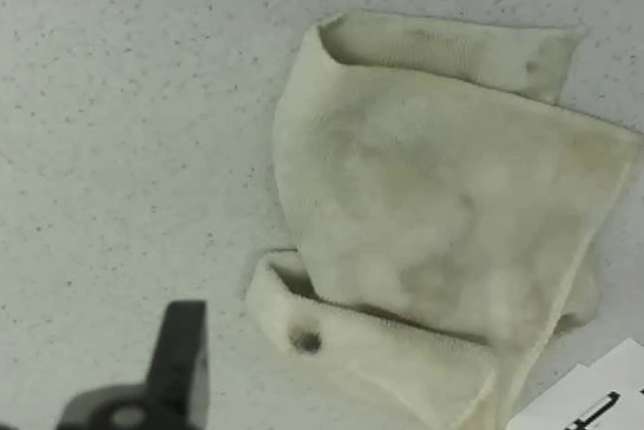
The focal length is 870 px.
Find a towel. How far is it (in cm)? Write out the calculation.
Location: (451, 178)
Opposite edges: (274, 161), (587, 257)
Span in pixels = sqrt((587 - 274)^2 + (257 - 161)^2) = 327 px
True span: about 15.0 cm
Depth = focal length * true span / span in pixels = 870 * 15.0 / 327 = 39.9 cm
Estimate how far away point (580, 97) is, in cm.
36.4
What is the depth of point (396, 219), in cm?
37.9
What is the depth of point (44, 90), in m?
0.351
